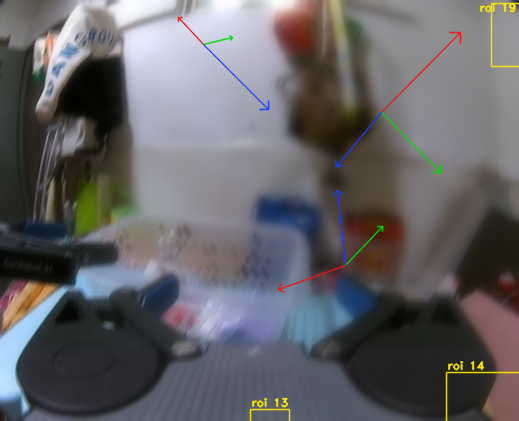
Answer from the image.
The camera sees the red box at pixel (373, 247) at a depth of 37 inches.
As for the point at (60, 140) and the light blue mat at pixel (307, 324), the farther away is the point at (60, 140).
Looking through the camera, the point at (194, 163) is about 41 inches away.
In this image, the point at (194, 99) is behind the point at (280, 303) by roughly 31 inches.
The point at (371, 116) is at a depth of 27 inches.
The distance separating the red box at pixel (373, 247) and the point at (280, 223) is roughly 16 inches.
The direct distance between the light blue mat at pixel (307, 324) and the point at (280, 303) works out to 7 inches.
